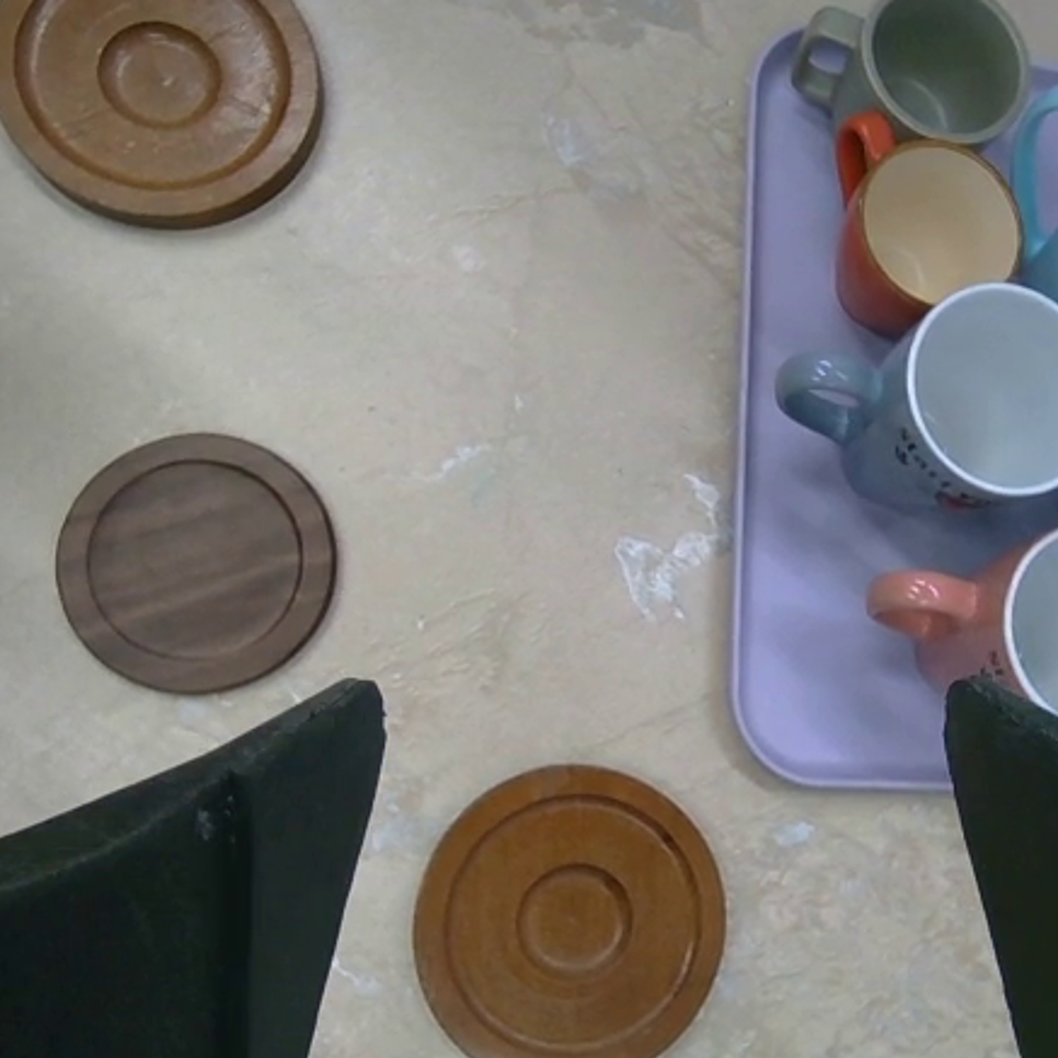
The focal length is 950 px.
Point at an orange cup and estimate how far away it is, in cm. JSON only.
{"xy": [930, 231], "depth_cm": 33.8}
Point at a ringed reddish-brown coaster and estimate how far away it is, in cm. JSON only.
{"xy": [570, 901], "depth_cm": 33.6}
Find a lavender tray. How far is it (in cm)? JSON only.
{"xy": [834, 703], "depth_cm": 36.6}
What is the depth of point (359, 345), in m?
0.348
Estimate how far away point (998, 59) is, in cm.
35.9
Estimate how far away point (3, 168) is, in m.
0.330
